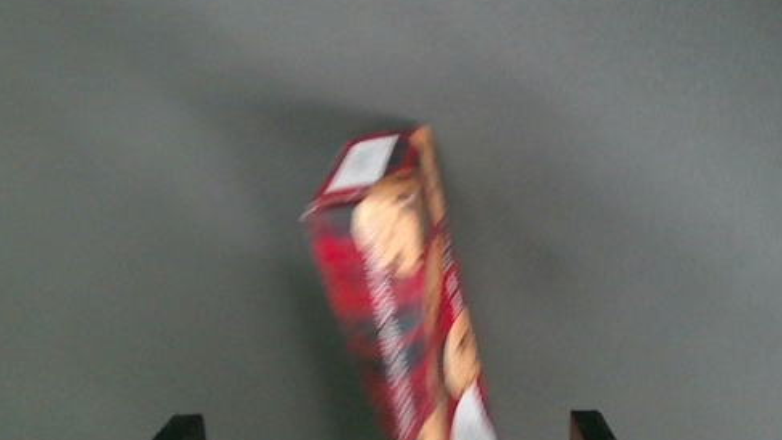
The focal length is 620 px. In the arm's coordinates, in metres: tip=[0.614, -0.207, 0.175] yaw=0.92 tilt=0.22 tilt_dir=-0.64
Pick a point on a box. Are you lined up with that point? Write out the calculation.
Box: at (410, 354)
Where the gripper would land: (394, 275)
Offset right in the image ≈ 0.005 m
Offset up in the image ≈ -0.036 m
Image right, in the arm's axes = (cos(yaw), sin(yaw)) = (cos(0.92), sin(0.92)) = (0.606, 0.796)
Image up, in the arm's axes = (-sin(yaw), cos(yaw)) = (-0.796, 0.606)
Move = offset right · image right + offset up · image up = 0.005 · (0.606, 0.796) + (-0.036) · (-0.796, 0.606) = (0.032, -0.018) m
New position = tip + move = (0.614, -0.207) + (0.032, -0.018) = (0.646, -0.225) m
Distance to move = √(0.032² + (-0.018)²) = 0.037 m
Lined up (within 0.02 m)? 0.037 ≥ 0.02, so no
